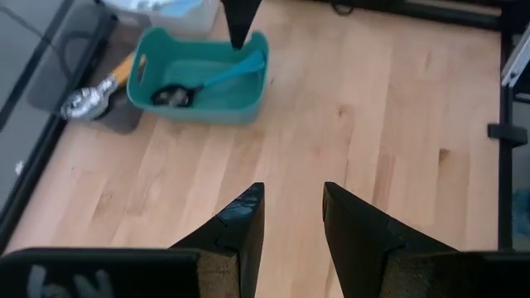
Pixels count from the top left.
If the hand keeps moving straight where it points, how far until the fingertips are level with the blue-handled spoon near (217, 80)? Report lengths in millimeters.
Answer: About 372 mm.
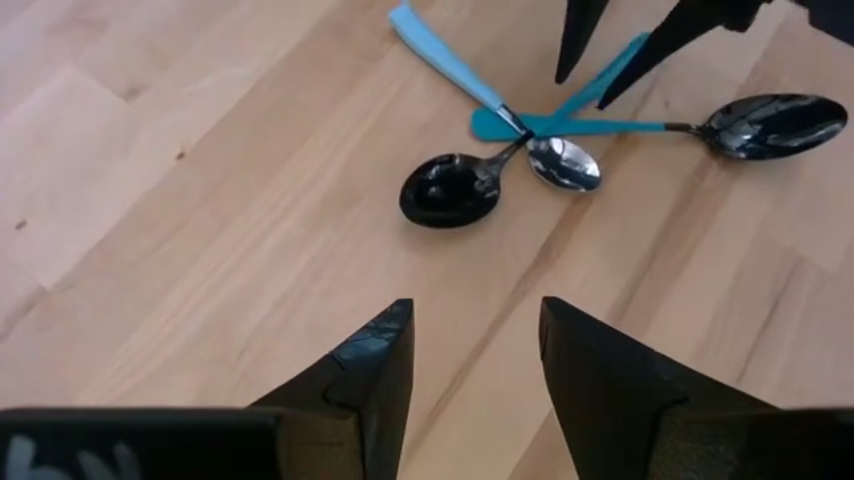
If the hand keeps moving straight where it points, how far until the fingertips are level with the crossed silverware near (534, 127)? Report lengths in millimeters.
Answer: About 160 mm.
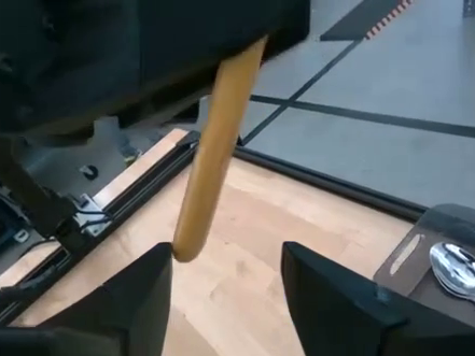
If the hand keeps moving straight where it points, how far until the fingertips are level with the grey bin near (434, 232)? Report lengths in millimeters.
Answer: About 257 mm.
